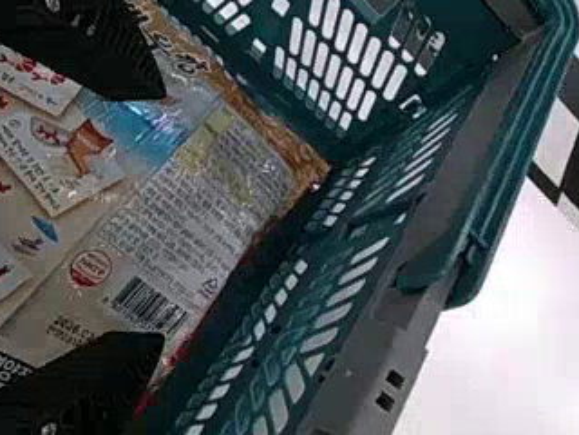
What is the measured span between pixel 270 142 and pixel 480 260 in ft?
0.47

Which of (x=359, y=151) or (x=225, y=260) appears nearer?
(x=225, y=260)

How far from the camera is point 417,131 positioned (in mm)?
188

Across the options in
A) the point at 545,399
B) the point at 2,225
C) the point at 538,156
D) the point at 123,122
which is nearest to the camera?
the point at 2,225

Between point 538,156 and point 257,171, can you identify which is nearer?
point 257,171

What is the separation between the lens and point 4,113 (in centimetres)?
15.9

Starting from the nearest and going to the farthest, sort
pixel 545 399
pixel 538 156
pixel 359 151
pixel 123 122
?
1. pixel 123 122
2. pixel 359 151
3. pixel 545 399
4. pixel 538 156

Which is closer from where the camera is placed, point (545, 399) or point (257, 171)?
point (257, 171)

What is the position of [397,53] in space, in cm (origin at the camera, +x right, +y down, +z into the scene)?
(5.1, -7.8, 18.3)

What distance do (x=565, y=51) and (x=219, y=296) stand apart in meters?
0.18

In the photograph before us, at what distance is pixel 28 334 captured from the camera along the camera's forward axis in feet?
0.50

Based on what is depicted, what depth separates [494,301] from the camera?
0.30 metres

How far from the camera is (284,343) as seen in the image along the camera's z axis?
141mm

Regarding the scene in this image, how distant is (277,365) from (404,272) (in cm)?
5.7

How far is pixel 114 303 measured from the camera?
0.540 ft

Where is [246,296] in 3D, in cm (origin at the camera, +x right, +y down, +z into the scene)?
(-2.2, 4.1, 20.6)

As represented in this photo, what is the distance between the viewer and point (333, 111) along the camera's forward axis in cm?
24.1

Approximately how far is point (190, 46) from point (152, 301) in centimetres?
13.4

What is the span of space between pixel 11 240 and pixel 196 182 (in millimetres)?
74

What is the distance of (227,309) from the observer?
0.660 feet

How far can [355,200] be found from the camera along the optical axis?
0.19 metres

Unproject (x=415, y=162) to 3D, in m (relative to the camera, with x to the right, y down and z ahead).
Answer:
(0.052, -0.023, 0.160)
